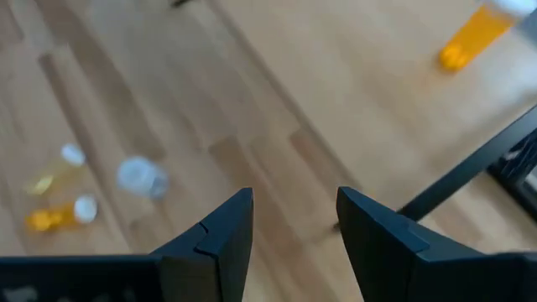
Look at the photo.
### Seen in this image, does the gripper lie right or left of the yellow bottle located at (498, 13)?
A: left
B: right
A: left

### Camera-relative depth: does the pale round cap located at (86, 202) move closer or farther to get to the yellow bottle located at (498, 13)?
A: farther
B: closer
B: closer

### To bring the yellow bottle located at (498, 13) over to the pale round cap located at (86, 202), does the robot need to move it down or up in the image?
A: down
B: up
A: down

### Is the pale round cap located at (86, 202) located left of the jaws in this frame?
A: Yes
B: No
A: Yes

